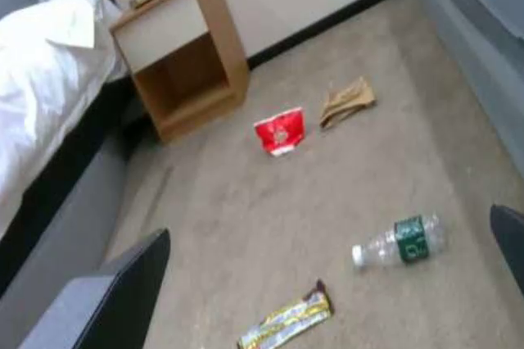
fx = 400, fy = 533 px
Query: How long is the red-white packet at pixel (280, 129) from one end to the other?
Result: about 6.0 in
Query: Checking: how far is the yellow-black wrapper at pixel (286, 323) from my camera right now?
Result: about 32.4 in
Query: So how far is the red-white packet at pixel (280, 129) from the yellow-black wrapper at pixel (286, 323)?
Result: about 23.4 in
